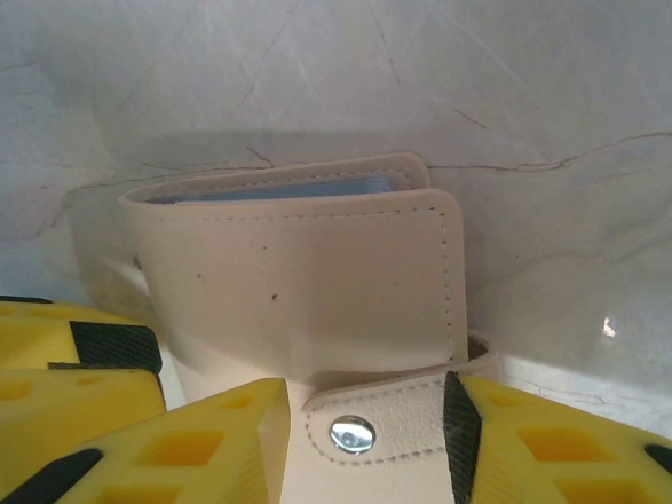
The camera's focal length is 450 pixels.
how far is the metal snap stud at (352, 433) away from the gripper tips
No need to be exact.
About 1 cm.
